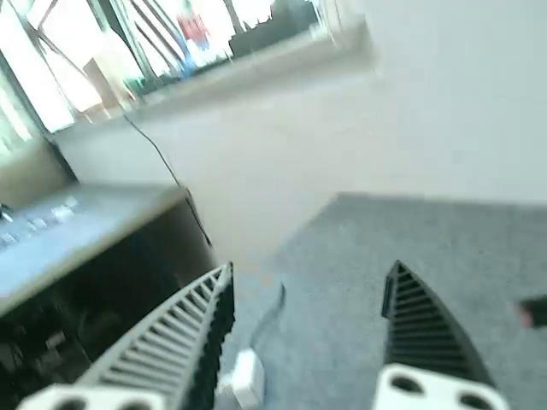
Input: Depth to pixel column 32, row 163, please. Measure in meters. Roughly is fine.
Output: The depth is 1.85 m.
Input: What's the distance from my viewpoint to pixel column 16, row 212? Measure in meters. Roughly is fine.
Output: Close to 1.68 m.
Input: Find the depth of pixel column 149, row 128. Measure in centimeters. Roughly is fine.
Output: Maybe 112 cm.
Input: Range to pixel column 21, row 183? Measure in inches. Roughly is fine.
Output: About 72 in.
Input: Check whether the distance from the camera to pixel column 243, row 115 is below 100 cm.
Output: yes
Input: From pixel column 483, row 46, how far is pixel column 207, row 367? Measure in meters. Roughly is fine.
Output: About 0.48 m.
